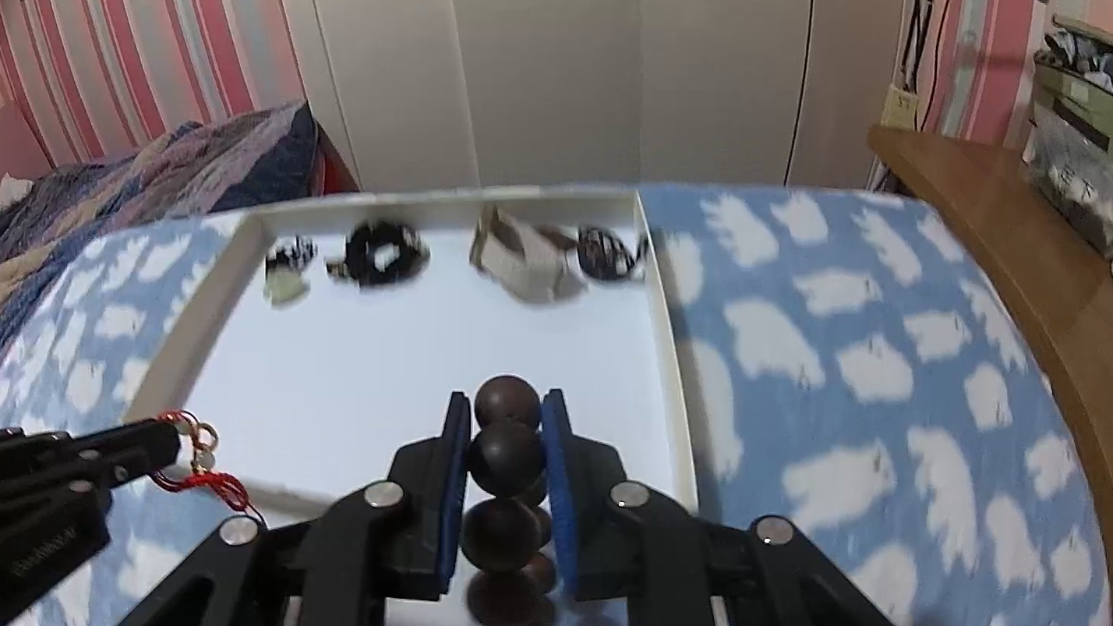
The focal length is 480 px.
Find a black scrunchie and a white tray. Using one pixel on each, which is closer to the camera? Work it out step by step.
Black scrunchie: pixel (356, 267), depth ~ 34.0 cm
White tray: pixel (313, 390), depth ~ 27.7 cm
Compare the depths: 27.7 < 34.0
Answer: white tray
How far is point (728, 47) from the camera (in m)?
0.888
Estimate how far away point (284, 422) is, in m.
0.260
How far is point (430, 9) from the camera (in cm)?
89.6
